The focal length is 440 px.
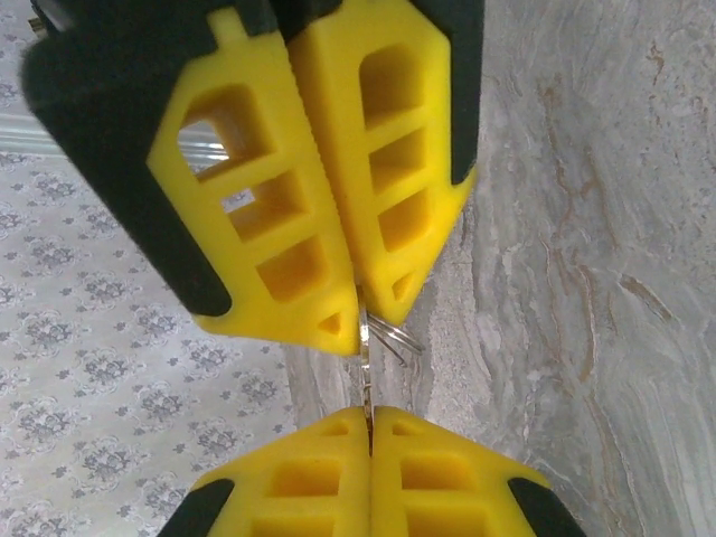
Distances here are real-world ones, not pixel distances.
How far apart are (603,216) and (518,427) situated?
0.392 feet

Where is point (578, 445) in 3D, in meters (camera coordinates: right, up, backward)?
(0.100, -0.082, -0.201)

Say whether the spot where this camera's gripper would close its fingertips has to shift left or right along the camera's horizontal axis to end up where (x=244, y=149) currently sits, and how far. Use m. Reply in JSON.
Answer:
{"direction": "left", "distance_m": 0.017}

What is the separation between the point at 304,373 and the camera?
0.548m

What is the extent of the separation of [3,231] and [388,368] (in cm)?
59.4

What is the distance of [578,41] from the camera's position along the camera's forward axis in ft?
0.631

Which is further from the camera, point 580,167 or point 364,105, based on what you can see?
point 580,167

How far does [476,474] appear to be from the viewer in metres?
0.065

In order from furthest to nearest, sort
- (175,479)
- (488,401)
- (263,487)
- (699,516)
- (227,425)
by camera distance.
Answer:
(227,425) → (175,479) → (488,401) → (699,516) → (263,487)

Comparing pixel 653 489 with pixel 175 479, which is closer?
pixel 653 489

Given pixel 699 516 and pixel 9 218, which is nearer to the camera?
pixel 699 516

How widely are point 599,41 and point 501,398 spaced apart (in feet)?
0.594

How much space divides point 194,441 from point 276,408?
0.116 m

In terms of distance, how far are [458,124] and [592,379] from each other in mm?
169

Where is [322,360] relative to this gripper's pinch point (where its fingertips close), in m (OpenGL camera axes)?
(-0.047, -0.067, -0.396)

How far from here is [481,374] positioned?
0.258 m

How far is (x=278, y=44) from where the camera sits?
1.83 inches

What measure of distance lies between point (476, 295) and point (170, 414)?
1.592 feet

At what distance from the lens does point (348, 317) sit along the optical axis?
7.8 cm

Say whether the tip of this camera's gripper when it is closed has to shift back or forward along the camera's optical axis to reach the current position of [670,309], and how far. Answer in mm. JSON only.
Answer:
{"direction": "forward", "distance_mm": 71}

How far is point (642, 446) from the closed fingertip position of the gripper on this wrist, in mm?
143

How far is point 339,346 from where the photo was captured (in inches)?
3.18

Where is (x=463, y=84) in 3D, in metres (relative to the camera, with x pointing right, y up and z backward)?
(0.015, 0.027, -0.064)

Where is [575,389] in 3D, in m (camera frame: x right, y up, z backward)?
(0.098, -0.056, -0.202)

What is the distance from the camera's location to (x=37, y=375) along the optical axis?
1.783 feet

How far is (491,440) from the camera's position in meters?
0.253

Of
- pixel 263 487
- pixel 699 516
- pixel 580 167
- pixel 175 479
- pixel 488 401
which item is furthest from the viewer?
pixel 175 479
